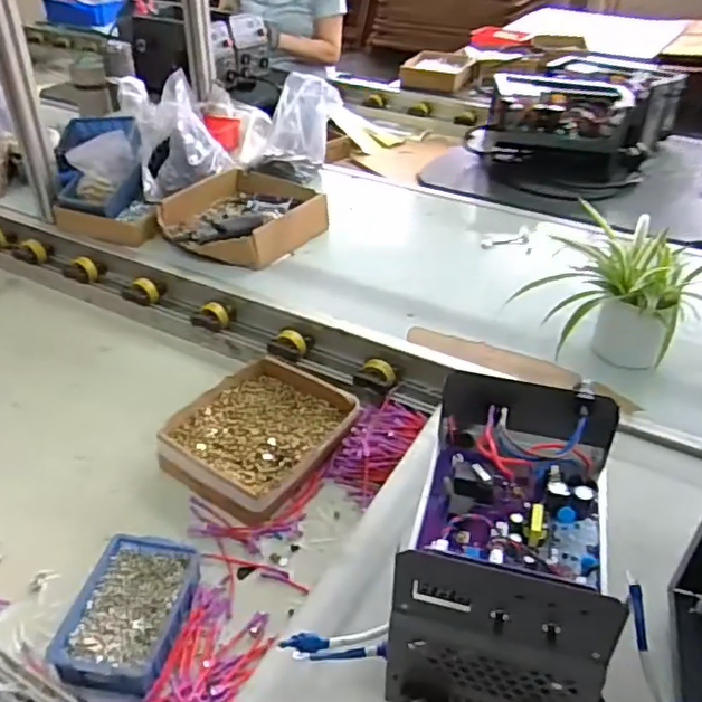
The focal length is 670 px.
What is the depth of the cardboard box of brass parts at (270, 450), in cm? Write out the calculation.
Endpoints: (299, 369), (204, 500)
Physical size ≈ 21.3 cm
Size in pixels = √((299 − 204)² + (500 − 369)²) = 162 px
Distance from the camera = focal length × physical size ÷ size in pixels = 670 × 21.3 ÷ 162 = 88.1 cm
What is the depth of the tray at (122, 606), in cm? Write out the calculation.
Endpoints: (164, 539), (89, 688)
Physical size ≈ 16.7 cm
Size in pixels = √((164 − 89)² + (688 − 539)²) = 167 px
Distance from the camera = focal length × physical size ÷ size in pixels = 670 × 16.7 ÷ 167 = 67.0 cm
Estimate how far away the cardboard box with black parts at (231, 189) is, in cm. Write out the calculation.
Endpoints: (162, 200), (320, 234)
Physical size ≈ 29.5 cm
Size in pixels = √((320 − 162)² + (234 − 200)²) = 162 px
Distance from the camera = focal length × physical size ÷ size in pixels = 670 × 29.5 ÷ 162 = 122.0 cm
